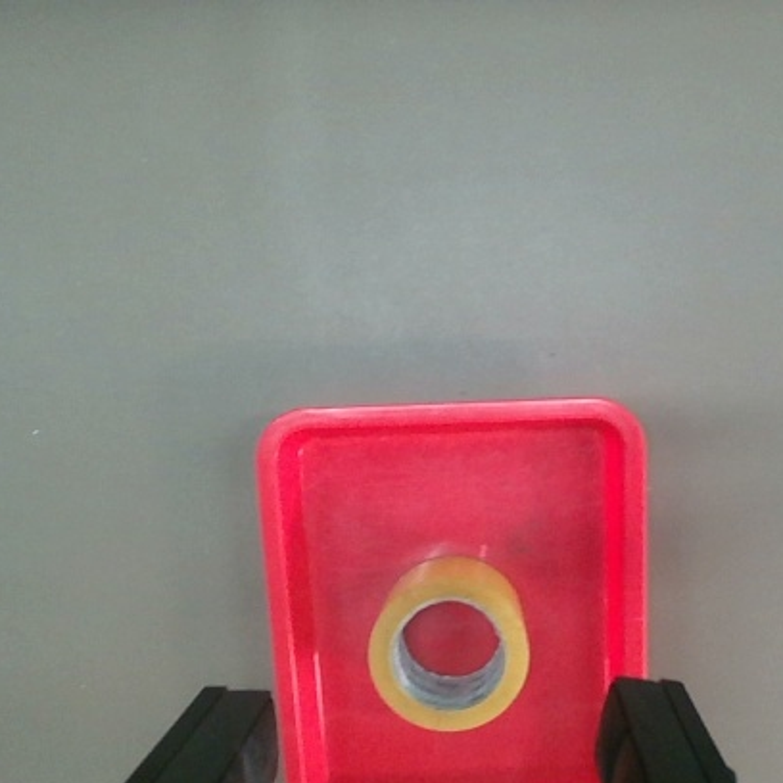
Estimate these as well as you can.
the tape at pixel x=436, y=701 depth estimate:
527 mm
estimated width of the tape at pixel x=436, y=701:
108 mm
the red tray range from camera:
540 mm
